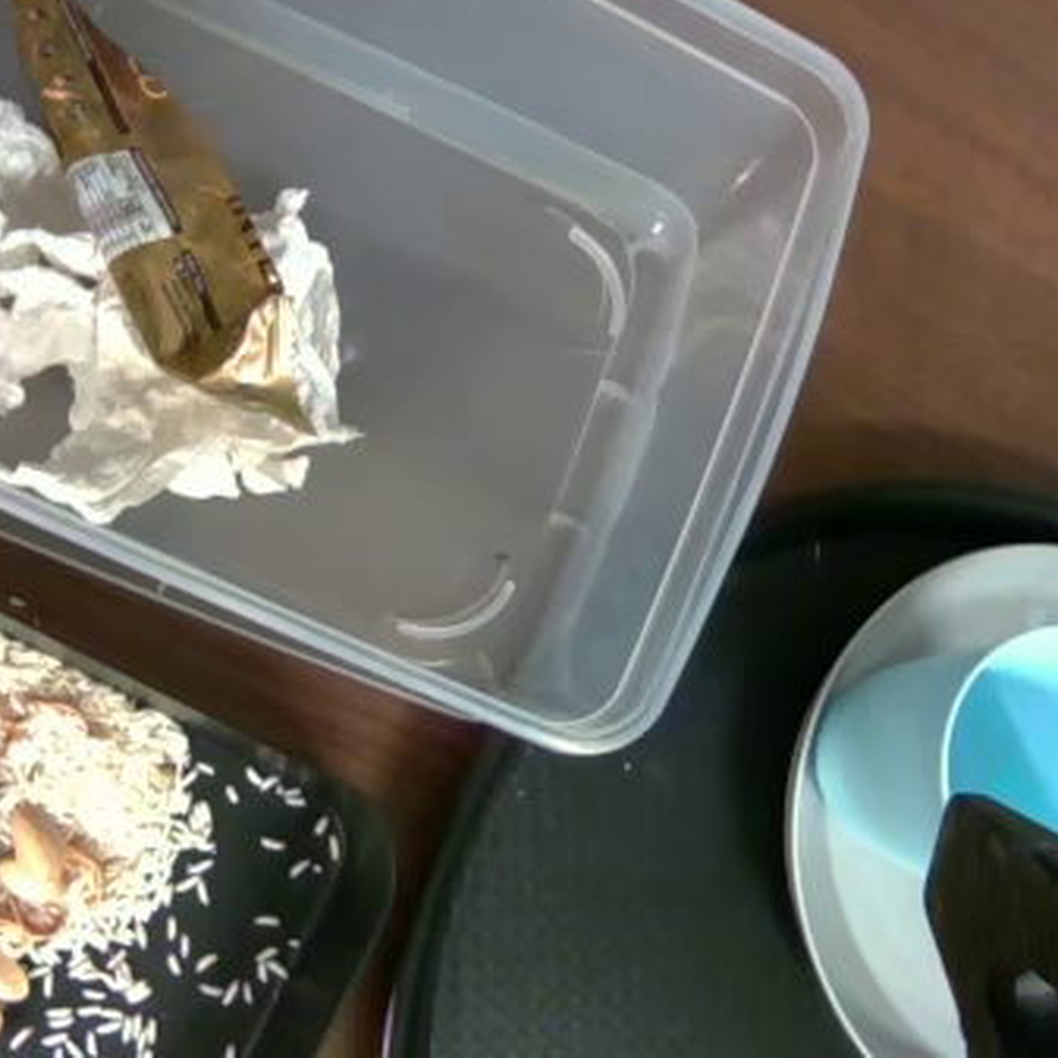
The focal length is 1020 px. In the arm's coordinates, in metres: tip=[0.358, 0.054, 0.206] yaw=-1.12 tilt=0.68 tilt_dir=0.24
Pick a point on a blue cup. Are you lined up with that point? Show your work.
Blue cup: at (1053, 723)
Spot straight below the gripper: (318, 756)
Offset right in the image ≈ 0.202 m
Offset up in the image ≈ 0.011 m
Image right, in the arm's axes = (cos(yaw), sin(yaw)) = (cos(-1.12), sin(-1.12)) = (0.436, -0.900)
Image up, in the arm's axes = (-sin(yaw), cos(yaw)) = (0.900, 0.436)
Move = offset right × image right + offset up × image up = 0.202 × (0.436, -0.900) + 0.011 × (0.900, 0.436) = (0.098, -0.177) m
Goal = tip + move = (0.358, 0.054) + (0.098, -0.177) = (0.456, -0.123) m
Distance to move = √(0.098² + (-0.177)²) = 0.202 m
Lined up (within 0.02 m)? 0.202 ≥ 0.02, so no
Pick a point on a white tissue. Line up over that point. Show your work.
White tissue: at (161, 434)
Spot straight below the gripper: (318, 756)
Offset right in the image ≈ -0.046 m
Offset up in the image ≈ 0.082 m
Image right, in the arm's axes = (cos(yaw), sin(yaw)) = (cos(-1.12), sin(-1.12)) = (0.436, -0.900)
Image up, in the arm's axes = (-sin(yaw), cos(yaw)) = (0.900, 0.436)
Move = offset right × image right + offset up × image up = -0.046 × (0.436, -0.900) + 0.082 × (0.900, 0.436) = (0.054, 0.077) m
Goal = tip + move = (0.358, 0.054) + (0.054, 0.077) = (0.412, 0.131) m
Distance to move = √(0.054² + 0.077²) = 0.094 m
Lined up to begin with (within 0.02 m)? 0.094 ≥ 0.02, so no
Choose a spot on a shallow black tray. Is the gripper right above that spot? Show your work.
Shallow black tray: at (607, 946)
Spot straight below the gripper: (318, 756)
Offset right in the image ≈ 0.088 m
Offset up in the image ≈ -0.056 m
Image right, in the arm's axes = (cos(yaw), sin(yaw)) = (cos(-1.12), sin(-1.12)) = (0.436, -0.900)
Image up, in the arm's axes = (-sin(yaw), cos(yaw)) = (0.900, 0.436)
Move = offset right × image right + offset up × image up = 0.088 × (0.436, -0.900) + (-0.056) × (0.900, 0.436) = (-0.012, -0.104) m
Goal = tip + move = (0.358, 0.054) + (-0.012, -0.104) = (0.346, -0.050) m
Distance to move = √((-0.012)² + (-0.104)²) = 0.105 m
Lined up (within 0.02 m)? 0.105 ≥ 0.02, so no
